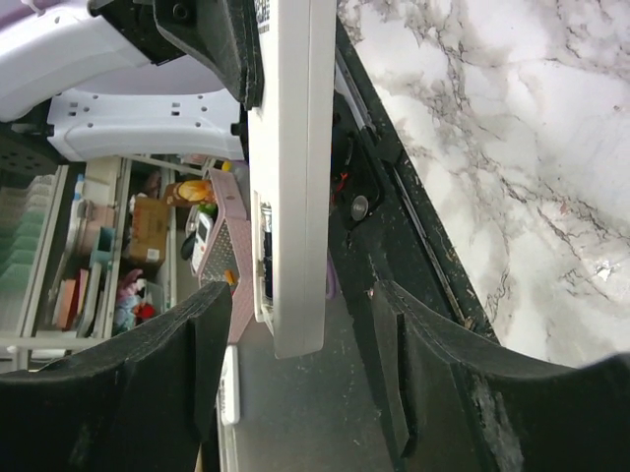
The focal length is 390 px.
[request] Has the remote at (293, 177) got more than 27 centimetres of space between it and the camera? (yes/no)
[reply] No.
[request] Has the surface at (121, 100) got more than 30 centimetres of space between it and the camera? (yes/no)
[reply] Yes.
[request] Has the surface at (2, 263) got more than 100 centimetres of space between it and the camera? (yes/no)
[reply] Yes.
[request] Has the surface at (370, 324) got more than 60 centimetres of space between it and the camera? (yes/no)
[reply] No.
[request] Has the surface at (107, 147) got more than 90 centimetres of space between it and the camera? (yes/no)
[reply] No.
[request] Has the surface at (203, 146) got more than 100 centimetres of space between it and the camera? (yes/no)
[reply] No.
